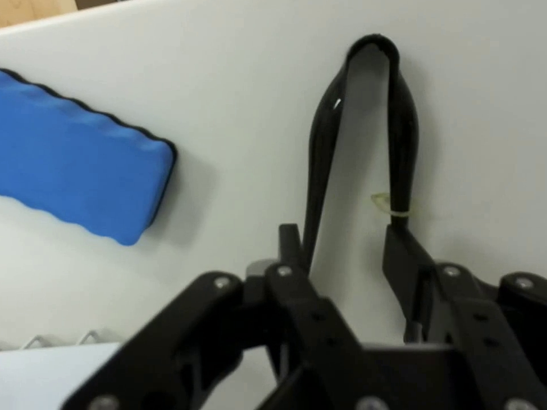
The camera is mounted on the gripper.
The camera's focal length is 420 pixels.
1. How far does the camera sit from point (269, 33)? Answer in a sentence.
It's 18.0 cm away.
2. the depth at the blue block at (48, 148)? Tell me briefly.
About 18.6 cm.
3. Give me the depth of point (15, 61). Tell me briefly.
Estimated at 19.0 cm.
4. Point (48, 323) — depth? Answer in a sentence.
It's 25.1 cm away.
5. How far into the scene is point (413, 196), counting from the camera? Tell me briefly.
Maybe 20.5 cm.
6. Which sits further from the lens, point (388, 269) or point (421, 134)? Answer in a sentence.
Point (421, 134) is farther.
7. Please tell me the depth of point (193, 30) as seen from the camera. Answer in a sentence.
The camera is 18.1 cm from point (193, 30).
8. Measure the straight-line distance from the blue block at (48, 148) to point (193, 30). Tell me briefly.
Best guess: 8.3 cm.
